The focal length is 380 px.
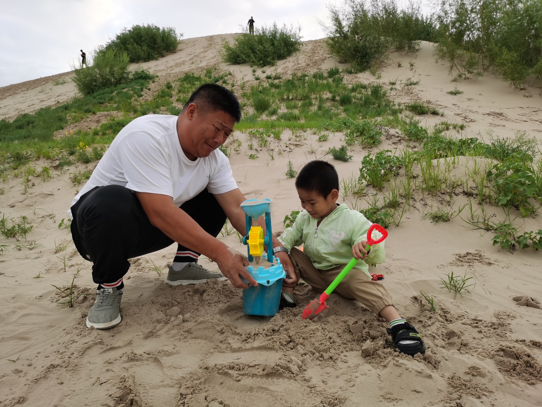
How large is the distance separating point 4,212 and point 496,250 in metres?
5.73

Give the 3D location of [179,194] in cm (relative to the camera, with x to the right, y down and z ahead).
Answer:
(-58, -6, 243)

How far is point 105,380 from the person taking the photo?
5.82ft

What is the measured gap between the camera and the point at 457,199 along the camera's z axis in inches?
136

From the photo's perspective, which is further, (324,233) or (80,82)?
(80,82)

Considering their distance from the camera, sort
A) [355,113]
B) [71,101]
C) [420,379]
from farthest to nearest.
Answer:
1. [71,101]
2. [355,113]
3. [420,379]

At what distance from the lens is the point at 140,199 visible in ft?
7.10

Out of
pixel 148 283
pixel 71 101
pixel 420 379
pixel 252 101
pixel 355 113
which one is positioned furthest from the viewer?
pixel 71 101

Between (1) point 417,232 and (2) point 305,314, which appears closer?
(2) point 305,314

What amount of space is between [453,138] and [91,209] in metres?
6.10

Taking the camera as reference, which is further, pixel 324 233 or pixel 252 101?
pixel 252 101

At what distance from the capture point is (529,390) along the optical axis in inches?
60.6

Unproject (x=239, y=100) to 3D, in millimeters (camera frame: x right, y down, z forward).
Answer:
(-973, -3177, 11766)

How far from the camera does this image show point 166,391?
168 cm

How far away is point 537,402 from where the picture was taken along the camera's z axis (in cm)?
148

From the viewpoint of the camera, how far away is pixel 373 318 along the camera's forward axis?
2137 mm

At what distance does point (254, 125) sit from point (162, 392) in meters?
5.55

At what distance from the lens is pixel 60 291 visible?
286 cm

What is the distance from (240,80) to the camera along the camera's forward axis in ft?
44.4

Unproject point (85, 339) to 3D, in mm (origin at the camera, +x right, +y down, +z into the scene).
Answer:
(-1046, 768, 2146)

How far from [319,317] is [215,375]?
71cm

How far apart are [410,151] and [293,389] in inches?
164

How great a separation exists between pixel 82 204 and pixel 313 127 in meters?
4.59
